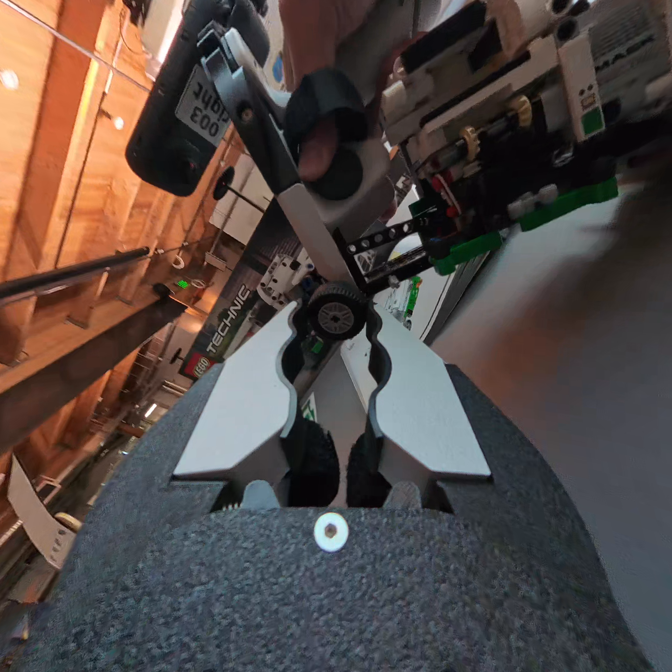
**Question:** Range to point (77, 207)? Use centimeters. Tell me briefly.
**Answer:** The range from the camera to point (77, 207) is 360.7 centimeters.

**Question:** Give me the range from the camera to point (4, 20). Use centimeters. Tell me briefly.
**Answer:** From the lens, point (4, 20) is about 206.2 centimeters away.

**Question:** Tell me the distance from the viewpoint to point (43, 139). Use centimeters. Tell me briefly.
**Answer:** The range from the camera to point (43, 139) is 271.6 centimeters.

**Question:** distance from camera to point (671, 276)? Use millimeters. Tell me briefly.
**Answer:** Measured from the camera, point (671, 276) is 117 millimeters away.

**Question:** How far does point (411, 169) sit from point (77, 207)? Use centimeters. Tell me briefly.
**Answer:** Point (77, 207) and point (411, 169) are 505.7 centimeters apart.

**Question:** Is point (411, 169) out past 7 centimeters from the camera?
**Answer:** Yes

